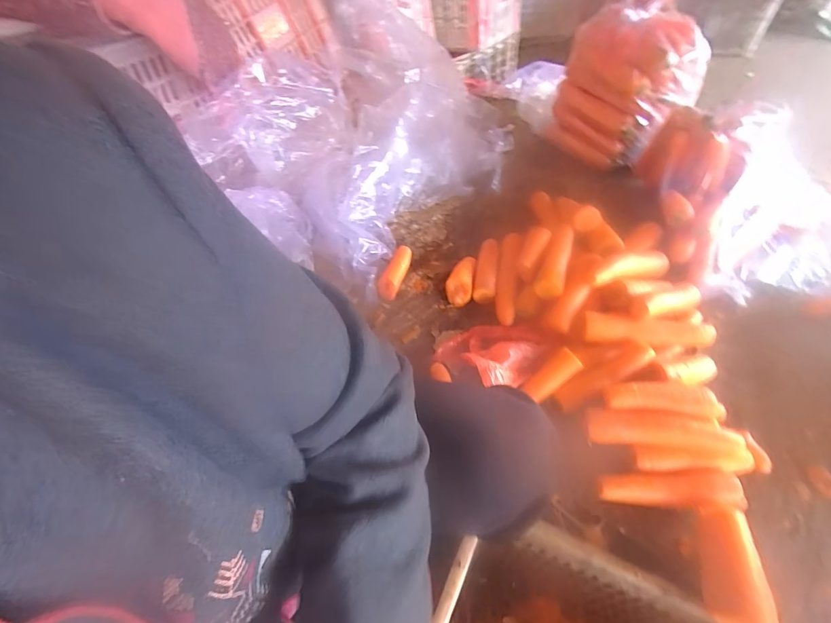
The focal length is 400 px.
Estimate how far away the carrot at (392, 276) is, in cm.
73.6
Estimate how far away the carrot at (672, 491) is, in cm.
49.1
